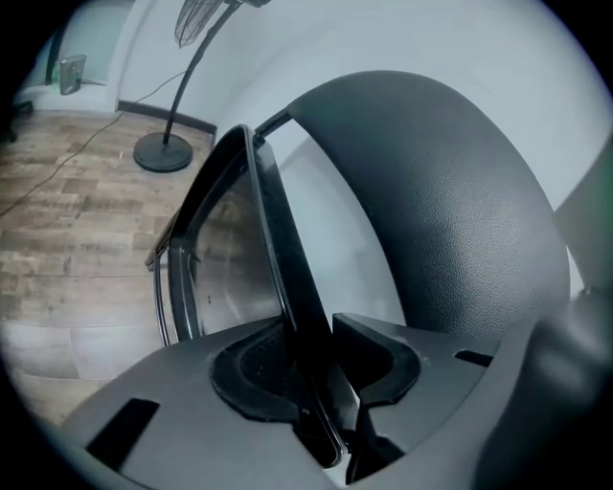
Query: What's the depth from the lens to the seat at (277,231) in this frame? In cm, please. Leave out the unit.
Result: 9.9
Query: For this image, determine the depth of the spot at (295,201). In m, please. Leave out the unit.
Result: 0.252
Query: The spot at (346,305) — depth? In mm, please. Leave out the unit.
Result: 184
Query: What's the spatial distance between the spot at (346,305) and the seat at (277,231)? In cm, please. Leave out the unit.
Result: 14.4
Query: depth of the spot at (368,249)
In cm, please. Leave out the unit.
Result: 17.2
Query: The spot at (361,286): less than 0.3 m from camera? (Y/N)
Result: Y
